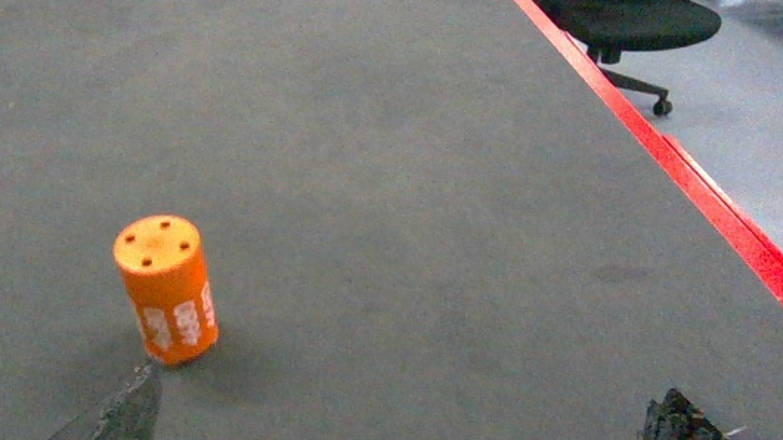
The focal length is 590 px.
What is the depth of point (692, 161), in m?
0.544
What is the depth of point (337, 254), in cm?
42.8
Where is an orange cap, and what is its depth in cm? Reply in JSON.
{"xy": [158, 250], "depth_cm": 30.7}
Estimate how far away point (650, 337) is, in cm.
37.4
